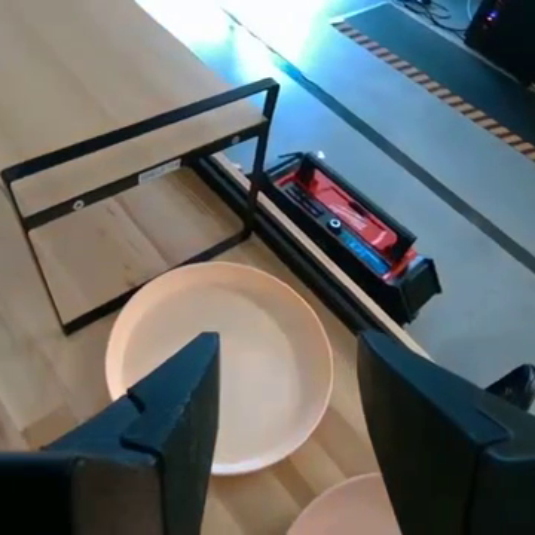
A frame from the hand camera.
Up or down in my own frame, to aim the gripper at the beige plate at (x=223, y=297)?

Down.

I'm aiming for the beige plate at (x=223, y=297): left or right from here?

Left.

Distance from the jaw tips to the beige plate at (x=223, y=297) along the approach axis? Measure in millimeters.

317 millimeters.

